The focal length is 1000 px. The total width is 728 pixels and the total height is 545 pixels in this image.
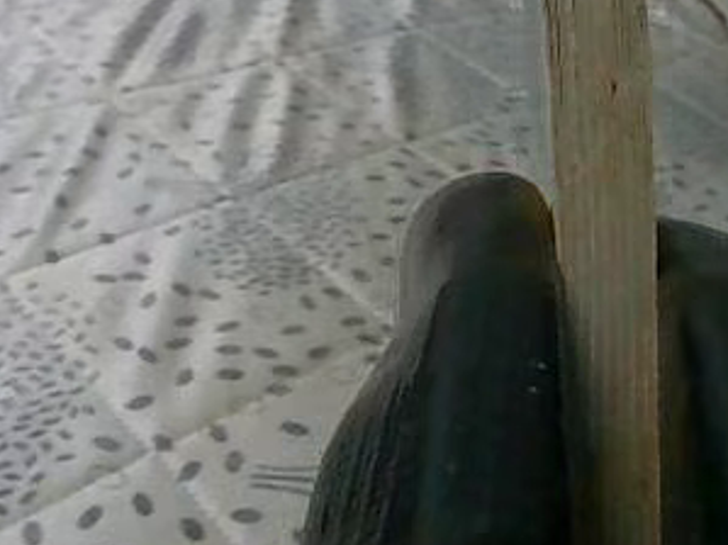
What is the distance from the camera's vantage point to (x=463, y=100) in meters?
0.549

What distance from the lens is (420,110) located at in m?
0.532

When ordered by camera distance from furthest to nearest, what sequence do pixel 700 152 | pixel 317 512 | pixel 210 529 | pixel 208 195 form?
pixel 700 152 > pixel 208 195 > pixel 210 529 > pixel 317 512

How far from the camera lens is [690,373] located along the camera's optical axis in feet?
0.214

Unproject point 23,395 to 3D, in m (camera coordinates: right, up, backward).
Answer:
(-0.110, -0.039, -0.351)

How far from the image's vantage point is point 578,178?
0.239 feet

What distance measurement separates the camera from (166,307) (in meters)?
0.390

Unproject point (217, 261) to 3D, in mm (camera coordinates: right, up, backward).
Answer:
(-58, 5, -414)

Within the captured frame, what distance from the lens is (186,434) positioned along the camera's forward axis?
1.130 feet

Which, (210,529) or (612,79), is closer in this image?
(612,79)

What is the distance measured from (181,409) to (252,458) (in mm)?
32

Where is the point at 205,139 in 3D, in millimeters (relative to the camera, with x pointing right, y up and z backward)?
(-74, 64, -484)

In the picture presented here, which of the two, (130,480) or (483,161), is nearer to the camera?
(130,480)

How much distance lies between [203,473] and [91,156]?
18.7cm

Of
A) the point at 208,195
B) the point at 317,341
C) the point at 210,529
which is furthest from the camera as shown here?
the point at 208,195

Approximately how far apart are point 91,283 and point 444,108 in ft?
0.732

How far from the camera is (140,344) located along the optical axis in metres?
0.374

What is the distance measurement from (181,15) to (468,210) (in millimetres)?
533

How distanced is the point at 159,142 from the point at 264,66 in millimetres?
97

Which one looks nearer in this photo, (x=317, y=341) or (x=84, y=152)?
(x=317, y=341)

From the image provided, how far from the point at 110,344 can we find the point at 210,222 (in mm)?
80

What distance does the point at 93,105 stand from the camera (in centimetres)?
49.6

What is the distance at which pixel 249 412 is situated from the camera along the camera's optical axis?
35.4 centimetres
